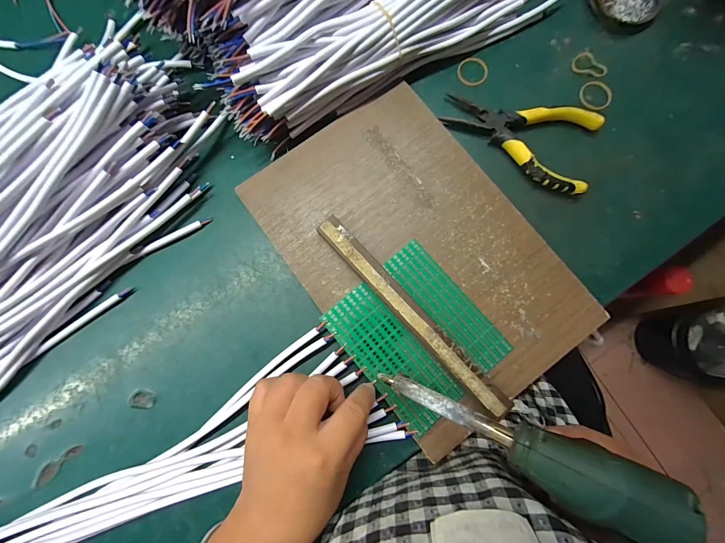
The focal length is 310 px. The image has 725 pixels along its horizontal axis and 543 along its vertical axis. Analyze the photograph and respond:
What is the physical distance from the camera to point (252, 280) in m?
0.285

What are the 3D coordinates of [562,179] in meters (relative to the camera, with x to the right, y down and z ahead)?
(0.183, -0.084, 0.282)

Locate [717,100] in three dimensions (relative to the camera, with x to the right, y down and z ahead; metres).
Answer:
(0.348, -0.168, 0.302)

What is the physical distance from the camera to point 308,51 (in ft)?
0.843

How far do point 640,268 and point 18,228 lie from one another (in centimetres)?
51.7

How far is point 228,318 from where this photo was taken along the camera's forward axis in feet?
0.914

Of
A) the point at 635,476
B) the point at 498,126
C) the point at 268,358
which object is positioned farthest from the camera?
the point at 498,126

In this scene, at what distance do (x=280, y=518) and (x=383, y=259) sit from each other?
0.653 ft

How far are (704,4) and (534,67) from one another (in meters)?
0.186

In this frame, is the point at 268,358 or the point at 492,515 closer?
the point at 492,515

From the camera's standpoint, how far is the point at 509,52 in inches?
12.61

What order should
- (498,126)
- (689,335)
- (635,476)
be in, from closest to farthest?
1. (635,476)
2. (498,126)
3. (689,335)

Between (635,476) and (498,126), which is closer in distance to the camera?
(635,476)

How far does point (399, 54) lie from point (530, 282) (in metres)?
0.239

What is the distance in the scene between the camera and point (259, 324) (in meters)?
0.276

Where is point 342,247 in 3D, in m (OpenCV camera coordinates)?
(-0.018, -0.021, 0.265)

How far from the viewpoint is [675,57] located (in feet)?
1.014

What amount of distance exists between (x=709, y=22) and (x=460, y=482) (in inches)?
19.96

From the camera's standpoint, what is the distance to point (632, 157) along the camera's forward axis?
298 millimetres

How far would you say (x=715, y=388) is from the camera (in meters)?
0.761

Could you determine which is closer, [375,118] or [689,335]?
[375,118]

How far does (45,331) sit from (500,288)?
394 millimetres

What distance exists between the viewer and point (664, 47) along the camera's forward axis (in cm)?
31.2
